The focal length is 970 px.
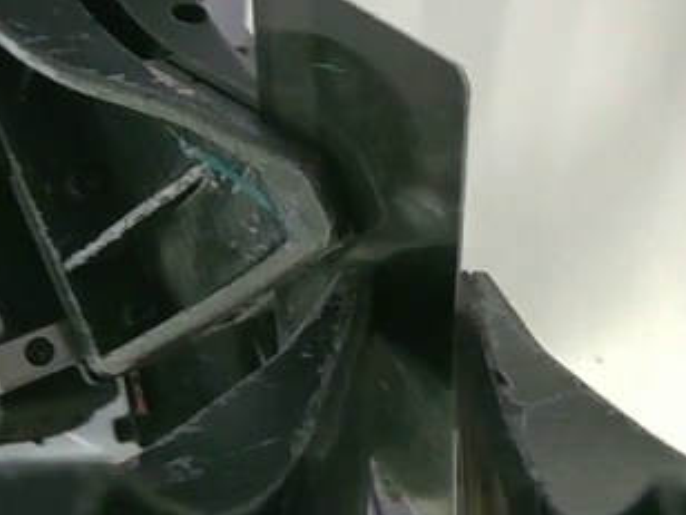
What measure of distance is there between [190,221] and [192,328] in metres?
0.02

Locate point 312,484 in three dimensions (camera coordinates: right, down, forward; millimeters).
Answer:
(-2, 17, 73)

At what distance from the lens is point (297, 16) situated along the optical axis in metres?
0.14

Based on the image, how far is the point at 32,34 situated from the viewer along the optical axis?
0.19 meters

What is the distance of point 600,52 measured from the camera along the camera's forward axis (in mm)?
336

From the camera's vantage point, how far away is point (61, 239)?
19.7 centimetres

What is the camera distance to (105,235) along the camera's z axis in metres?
0.20

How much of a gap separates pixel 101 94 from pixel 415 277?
0.08 metres

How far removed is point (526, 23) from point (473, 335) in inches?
11.36

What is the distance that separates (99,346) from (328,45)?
8.6cm

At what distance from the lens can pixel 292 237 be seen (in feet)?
0.50

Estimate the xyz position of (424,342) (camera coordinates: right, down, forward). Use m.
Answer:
(0.012, 0.012, 0.138)

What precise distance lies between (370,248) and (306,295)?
2.6 cm

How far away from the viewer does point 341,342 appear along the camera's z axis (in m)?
0.11

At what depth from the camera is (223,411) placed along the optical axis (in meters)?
0.09

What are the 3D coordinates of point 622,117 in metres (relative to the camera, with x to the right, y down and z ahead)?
(0.100, -0.050, 0.332)

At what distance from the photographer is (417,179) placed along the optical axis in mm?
129
